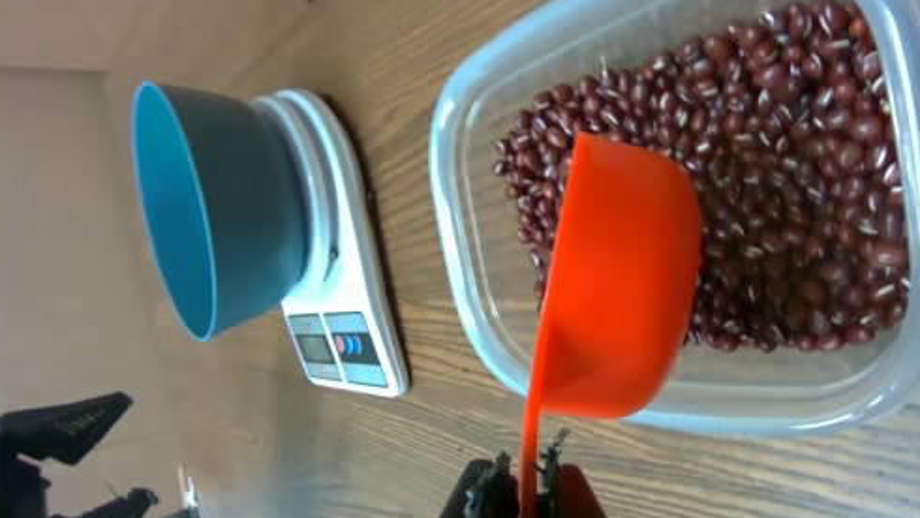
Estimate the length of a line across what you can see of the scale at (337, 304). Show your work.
Real size ≈ 21.6 cm
Edge pixels: (286, 90), (356, 391)
Apparent size = √((356 − 286)² + (391 − 90)²) = 309 px
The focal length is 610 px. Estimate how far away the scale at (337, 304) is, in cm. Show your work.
Distance = focal length × real size ÷ apparent size = 610 × 21.6 ÷ 309 = 42.6 cm
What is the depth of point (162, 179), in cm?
44.4
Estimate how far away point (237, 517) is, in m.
0.871
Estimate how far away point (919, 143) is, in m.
0.113
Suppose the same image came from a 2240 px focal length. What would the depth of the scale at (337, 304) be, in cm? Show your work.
Distance = focal length × real size ÷ apparent size = 2240 × 21.6 ÷ 309 = 156.6 cm
